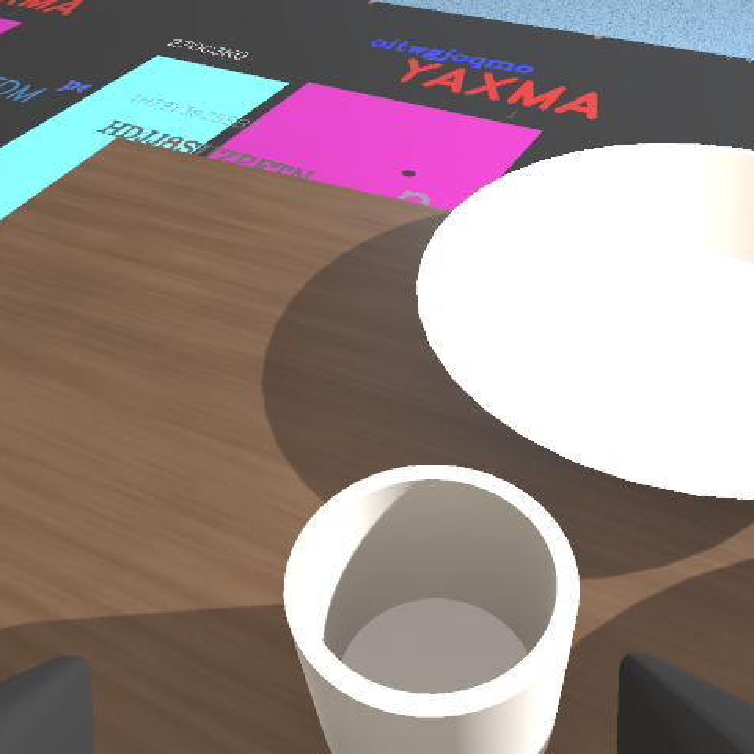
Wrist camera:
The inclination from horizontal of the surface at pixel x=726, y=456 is 27°.
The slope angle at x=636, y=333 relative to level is 0°.
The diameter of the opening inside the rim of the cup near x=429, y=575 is 46 millimeters.
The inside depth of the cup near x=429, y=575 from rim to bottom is 42 millimeters.
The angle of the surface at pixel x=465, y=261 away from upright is 54°.
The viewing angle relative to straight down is 47°.
